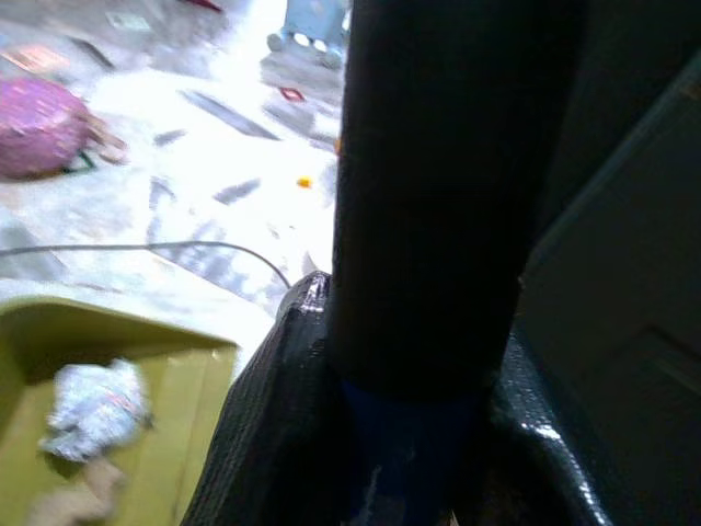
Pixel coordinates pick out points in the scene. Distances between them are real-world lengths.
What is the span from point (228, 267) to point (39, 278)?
0.356m

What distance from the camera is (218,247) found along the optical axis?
40.54 inches

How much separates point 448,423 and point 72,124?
1.220 metres

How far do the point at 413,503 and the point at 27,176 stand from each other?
123.2 cm

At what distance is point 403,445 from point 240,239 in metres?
1.043

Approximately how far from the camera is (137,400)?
19.48 inches

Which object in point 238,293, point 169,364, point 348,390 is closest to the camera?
point 348,390

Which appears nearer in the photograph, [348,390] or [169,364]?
[348,390]

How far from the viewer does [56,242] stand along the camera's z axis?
92.1cm

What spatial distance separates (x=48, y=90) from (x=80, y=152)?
0.154 m

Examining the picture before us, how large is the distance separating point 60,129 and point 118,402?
79.9cm

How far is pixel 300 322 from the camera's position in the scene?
6.7 centimetres

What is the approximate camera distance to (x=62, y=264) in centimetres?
89.1

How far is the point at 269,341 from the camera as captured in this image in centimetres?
6.8

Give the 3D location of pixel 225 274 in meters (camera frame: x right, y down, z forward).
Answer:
(-0.277, 0.039, 0.981)

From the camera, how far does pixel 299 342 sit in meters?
0.064

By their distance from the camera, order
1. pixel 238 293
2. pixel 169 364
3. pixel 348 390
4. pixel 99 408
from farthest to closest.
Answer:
pixel 238 293, pixel 169 364, pixel 99 408, pixel 348 390

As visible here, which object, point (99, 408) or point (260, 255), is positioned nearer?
point (99, 408)

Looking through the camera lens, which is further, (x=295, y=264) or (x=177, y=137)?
(x=177, y=137)

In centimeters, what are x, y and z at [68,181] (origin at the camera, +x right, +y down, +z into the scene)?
(-66.5, -17.7, 104.3)

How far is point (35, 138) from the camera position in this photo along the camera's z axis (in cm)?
96.2

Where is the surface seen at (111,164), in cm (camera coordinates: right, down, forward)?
(-60.5, -23.2, 111.9)

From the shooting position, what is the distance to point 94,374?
483mm
